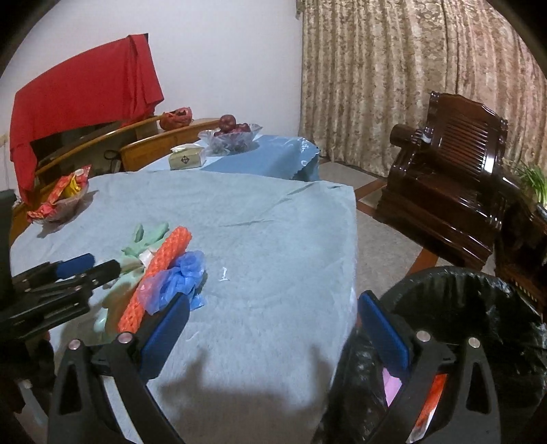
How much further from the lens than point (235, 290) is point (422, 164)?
92.2 cm

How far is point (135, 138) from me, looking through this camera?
109.0 cm

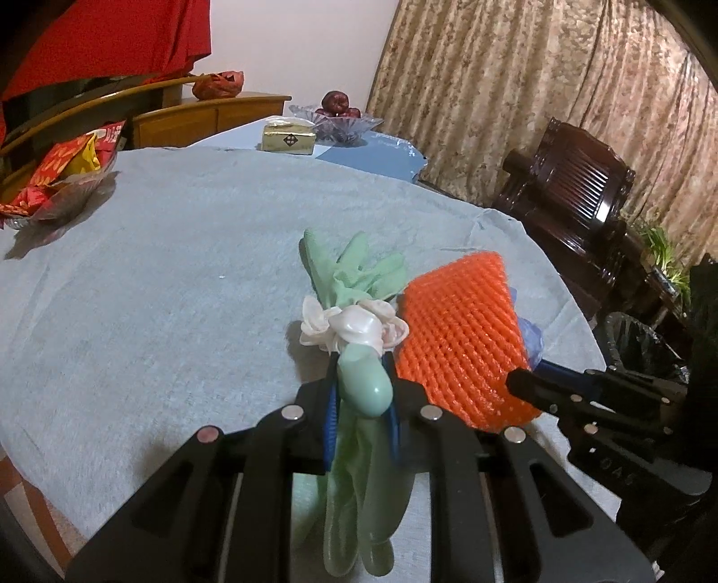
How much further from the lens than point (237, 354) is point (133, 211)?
9.8 cm

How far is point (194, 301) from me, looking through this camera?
20.8 cm

